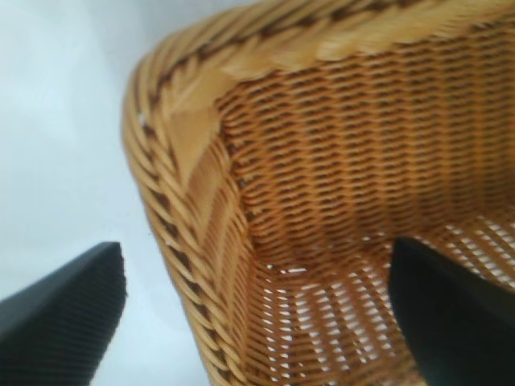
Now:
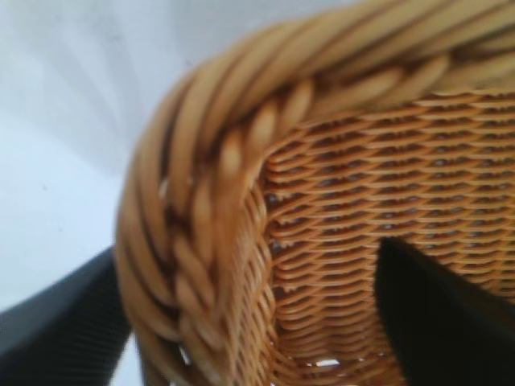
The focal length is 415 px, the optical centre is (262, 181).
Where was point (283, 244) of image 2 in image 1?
[245, 179]
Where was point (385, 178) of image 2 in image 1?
[309, 123]
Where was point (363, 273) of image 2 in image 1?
[308, 195]
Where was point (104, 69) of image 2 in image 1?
[107, 74]
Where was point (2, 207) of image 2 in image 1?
[52, 177]
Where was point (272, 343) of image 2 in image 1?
[251, 255]
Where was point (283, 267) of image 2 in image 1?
[248, 195]
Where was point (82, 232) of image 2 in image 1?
[107, 190]
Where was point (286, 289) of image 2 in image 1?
[254, 212]
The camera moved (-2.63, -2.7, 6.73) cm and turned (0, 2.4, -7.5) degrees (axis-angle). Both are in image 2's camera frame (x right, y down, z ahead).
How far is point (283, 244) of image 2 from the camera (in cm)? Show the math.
In image 1: (245, 179)
Lens distortion: small
Without the rotation = (245, 179) rotated by (0, -2.4, 7.5) degrees = (228, 176)
Parallax in y = 176 - 244 = -68 px
Pixels from centre = 176 - 181 = -5 px
Depth = (focal length × move down - pixels from centre × move ahead) / parallax = (415 × (-2.7) - (-5) × 6.73) / (-68) = (-1120.5 - (-33.65)) / (-68) = -1086.85 / (-68) = 16.0 cm
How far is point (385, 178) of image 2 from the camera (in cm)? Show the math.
In image 1: (309, 123)
Lens distortion: small
Without the rotation = (309, 123) rotated by (0, -2.4, 7.5) degrees = (299, 129)
Parallax in x = 299 - 385 = -86 px
Pixels from centre = 299 - 262 = 37 px
Depth = (focal length × move right - pixels from centre × move ahead) / parallax = (415 × (-2.63) - 37 × 6.73) / (-86) = (-1091.45 - 249.01) / (-86) = -1340.46 / (-86) = 15.6 cm
